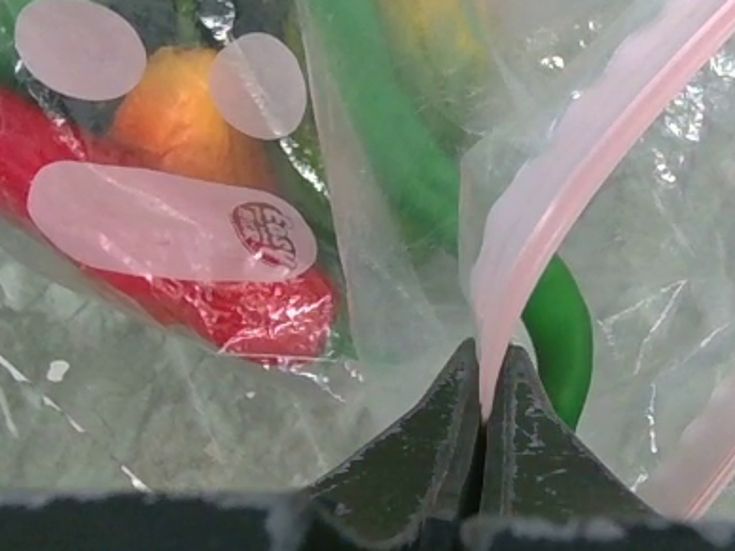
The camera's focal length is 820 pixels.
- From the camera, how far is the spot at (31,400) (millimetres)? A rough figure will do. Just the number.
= 286
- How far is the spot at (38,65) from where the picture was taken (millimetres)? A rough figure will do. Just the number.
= 220
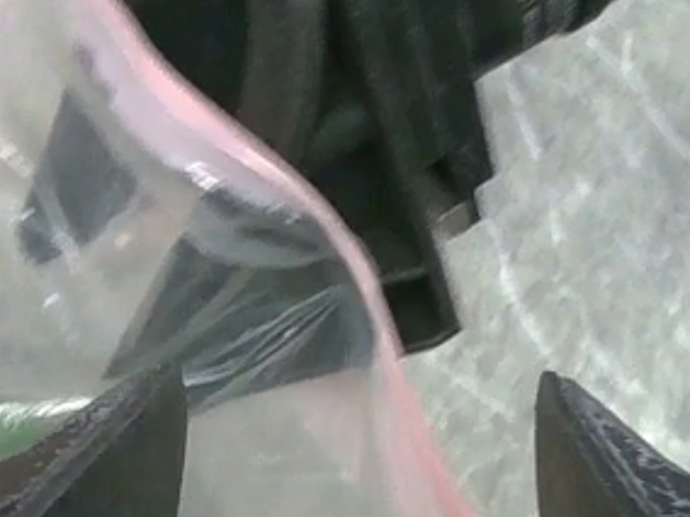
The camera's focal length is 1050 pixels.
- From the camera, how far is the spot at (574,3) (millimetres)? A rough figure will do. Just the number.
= 219
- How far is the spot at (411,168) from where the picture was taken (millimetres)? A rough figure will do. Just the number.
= 201
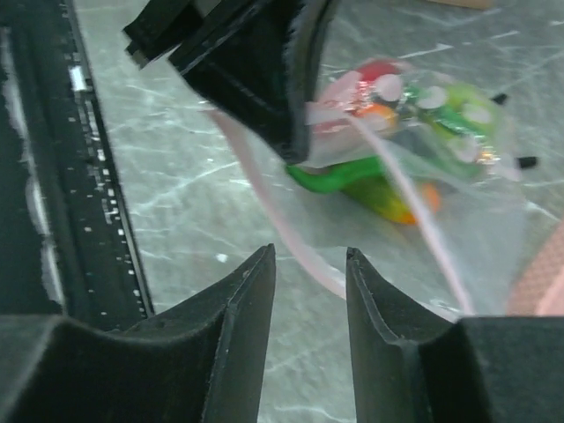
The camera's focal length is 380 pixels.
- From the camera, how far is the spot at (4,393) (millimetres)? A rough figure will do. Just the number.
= 33
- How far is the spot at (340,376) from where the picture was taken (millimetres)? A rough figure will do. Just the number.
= 365
